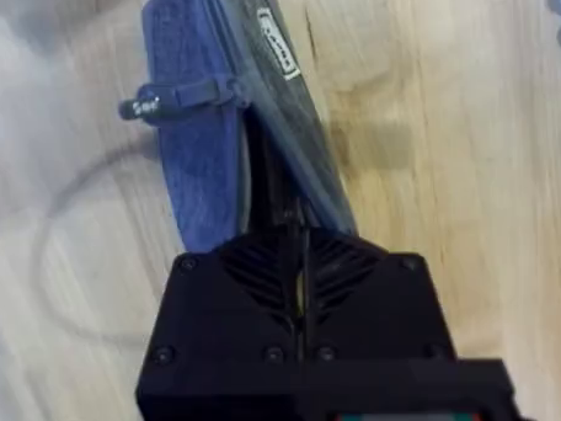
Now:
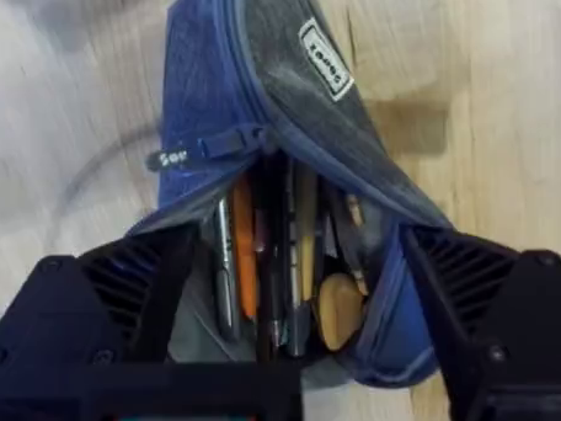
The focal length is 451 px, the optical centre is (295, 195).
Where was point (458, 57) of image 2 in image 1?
[408, 48]
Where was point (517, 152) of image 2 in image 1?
[467, 132]
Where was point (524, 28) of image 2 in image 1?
[465, 21]
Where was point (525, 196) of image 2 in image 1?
[478, 172]
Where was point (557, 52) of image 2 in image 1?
[496, 40]
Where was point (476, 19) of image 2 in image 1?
[422, 13]
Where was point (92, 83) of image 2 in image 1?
[71, 84]
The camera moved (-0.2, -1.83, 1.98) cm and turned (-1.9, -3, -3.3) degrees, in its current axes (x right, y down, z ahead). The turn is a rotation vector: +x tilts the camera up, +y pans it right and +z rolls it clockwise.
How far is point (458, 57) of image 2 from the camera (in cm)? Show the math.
Match in image 1: (408, 48)
Lens distortion: small
Corrected for the turn = (408, 48) rotated by (1.9, 3, 3.3) degrees = (444, 37)
Disparity in y = 37 − 57 = -20 px
Pixels from centre = 37 − 195 = -158 px
Depth = (focal length × move down − pixels from centre × move ahead) / disparity = (451 × (-1.83) − (-158) × 1.98) / (-20) = (-825.33 − (-312.84)) / (-20) = -512.49 / (-20) = 25.6 cm
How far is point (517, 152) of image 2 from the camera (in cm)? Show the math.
Match in image 1: (467, 132)
Lens distortion: small
Corrected for the turn = (467, 132) rotated by (1.9, 3, 3.3) degrees = (499, 126)
Disparity in y = 126 − 152 = -26 px
Pixels from centre = 126 − 195 = -69 px
Depth = (focal length × move down − pixels from centre × move ahead) / disparity = (451 × (-1.83) − (-69) × 1.98) / (-26) = (-825.33 − (-136.62)) / (-26) = -688.71 / (-26) = 26.5 cm
